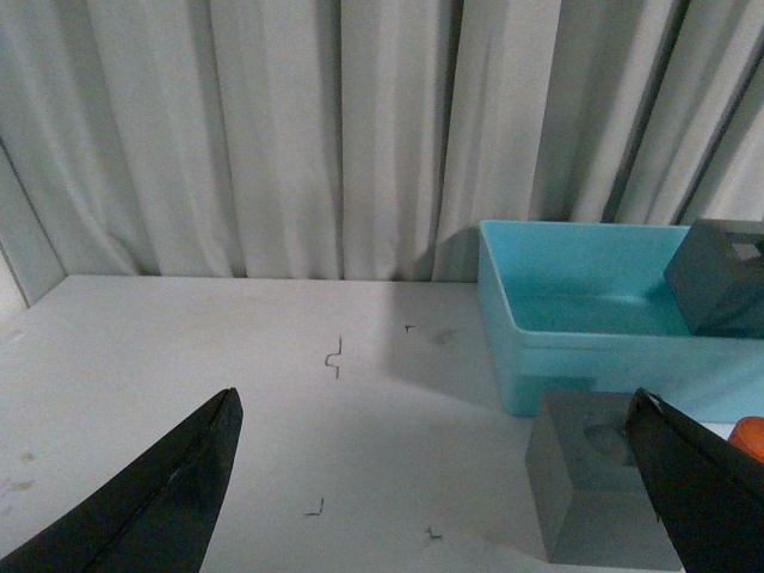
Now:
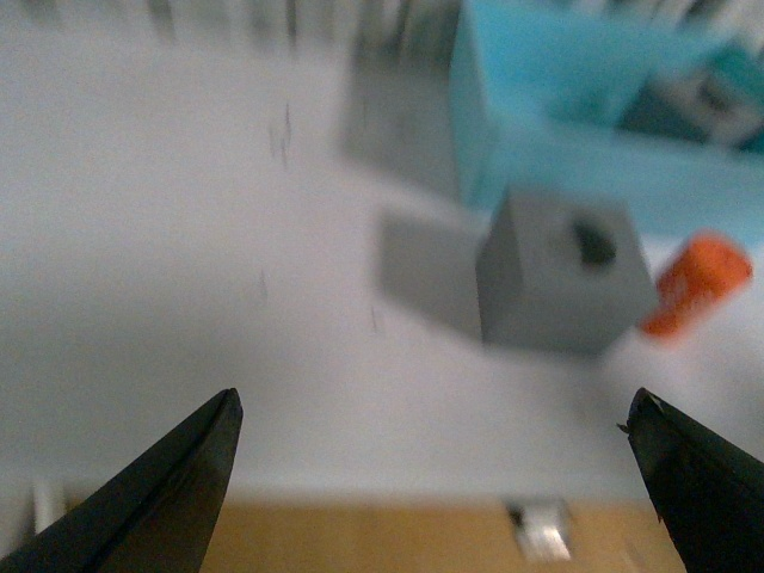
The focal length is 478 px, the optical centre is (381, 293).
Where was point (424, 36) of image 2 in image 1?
[452, 260]
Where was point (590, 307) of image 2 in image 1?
[646, 511]
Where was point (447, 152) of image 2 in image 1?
[484, 357]
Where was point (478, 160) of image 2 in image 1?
[512, 367]
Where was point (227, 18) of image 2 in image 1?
[288, 265]
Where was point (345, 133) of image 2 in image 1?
[390, 349]
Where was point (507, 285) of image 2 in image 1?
[558, 492]
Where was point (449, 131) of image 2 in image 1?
[484, 338]
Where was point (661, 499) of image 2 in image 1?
on the gripper
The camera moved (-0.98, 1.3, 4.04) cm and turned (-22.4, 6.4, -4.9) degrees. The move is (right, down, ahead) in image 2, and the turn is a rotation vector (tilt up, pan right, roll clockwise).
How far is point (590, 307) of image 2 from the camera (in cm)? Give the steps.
Same point in image 1: (646, 511)
Lens distortion: small
Without the rotation = (646, 511) rotated by (22.4, -6.4, 4.9) degrees = (550, 322)
Shift in x = 550 − 590 = -40 px
Pixels from centre = 550 − 381 = 169 px
Depth = (focal length × move right − pixels from centre × move ahead) ÷ shift = (478 × (-0.98) − 169 × 4.04) ÷ (-40) = (-468.44 − 682.76) ÷ (-40) = -1151.2 ÷ (-40) = 28.8 cm
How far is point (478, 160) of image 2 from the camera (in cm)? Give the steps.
Same point in image 1: (512, 367)
Lens distortion: small
Without the rotation = (512, 367) rotated by (22.4, -6.4, 4.9) degrees = (458, 187)
Shift in y = 187 − 160 = 27 px
Pixels from centre = 187 − 293 = -106 px
Depth = (focal length × move down − pixels from centre × move ahead) ÷ shift = (478 × 1.3 − (-106) × 4.04) ÷ 27 = (621.4 − (-428.24)) ÷ 27 = 1049.64 ÷ 27 = 38.9 cm
